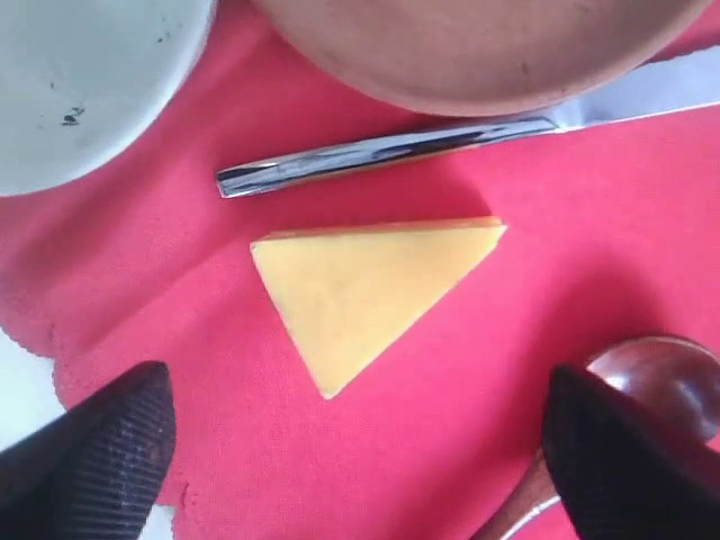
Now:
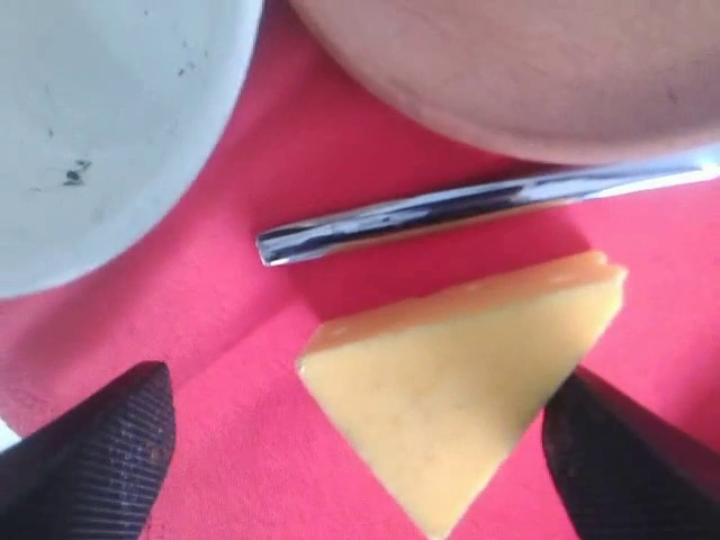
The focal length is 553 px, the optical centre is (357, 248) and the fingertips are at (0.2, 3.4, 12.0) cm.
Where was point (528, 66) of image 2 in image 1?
[423, 43]
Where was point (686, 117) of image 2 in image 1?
[533, 84]
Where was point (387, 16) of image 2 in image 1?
[319, 1]
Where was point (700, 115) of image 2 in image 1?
[542, 82]
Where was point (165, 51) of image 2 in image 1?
[146, 24]
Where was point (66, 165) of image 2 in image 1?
[65, 112]
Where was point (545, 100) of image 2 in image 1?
[433, 68]
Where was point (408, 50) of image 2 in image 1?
[335, 27]
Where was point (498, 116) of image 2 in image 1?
[399, 78]
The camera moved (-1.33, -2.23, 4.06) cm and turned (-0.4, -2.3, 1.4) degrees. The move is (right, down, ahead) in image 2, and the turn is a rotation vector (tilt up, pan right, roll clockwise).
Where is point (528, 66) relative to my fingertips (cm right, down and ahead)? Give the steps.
Same point in image 1: (423, 43)
Lens distortion: small
With the camera's turn undone = (423, 43) rotated by (0.4, 2.3, -1.4) degrees = (441, 36)
Parallax in x = 441 - 528 = -87 px
Pixels from centre = 441 - 357 = 84 px
Depth = (focal length · move right - pixels from centre · move ahead) / parallax = (553 · (-1.33) - 84 · 4.06) / (-87) = (-735.49 - 341.04) / (-87) = -1076.53 / (-87) = 12.4 cm
Right of the camera = (x - centre x) · depth / focal length = (528 - 357) · 12.4 / 553 = 3.8 cm
Down from the camera = (y - centre y) · depth / focal length = (66 - 248) · 12.4 / 553 = -4.1 cm
Offset = (right, down, depth) - fingertips = (3.8, -4.1, 12.4) - (0.2, 3.4, 12.0) = (3.6, -7.5, 0.4) cm
Between the fingers? no
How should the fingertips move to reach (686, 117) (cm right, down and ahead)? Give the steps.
Same point in image 1: (533, 84)
Lens distortion: small
With the camera's turn undone = (533, 84) rotated by (0.4, 2.3, -1.4) degrees = (554, 73)
Parallax in x = 554 - 686 = -132 px
Pixels from centre = 554 - 357 = 197 px
Depth = (focal length · move right - pixels from centre · move ahead) / parallax = (553 · (-1.33) - 197 · 4.06) / (-132) = (-735.49 - 799.82) / (-132) = -1535.31 / (-132) = 11.6 cm
Right of the camera = (x - centre x) · depth / focal length = (686 - 357) · 11.6 / 553 = 6.9 cm
Down from the camera = (y - centre y) · depth / focal length = (117 - 248) · 11.6 / 553 = -2.7 cm
Offset = (right, down, depth) - fingertips = (6.9, -2.7, 11.6) - (0.2, 3.4, 12.0) = (6.7, -6.1, -0.4) cm
Between the fingers? no
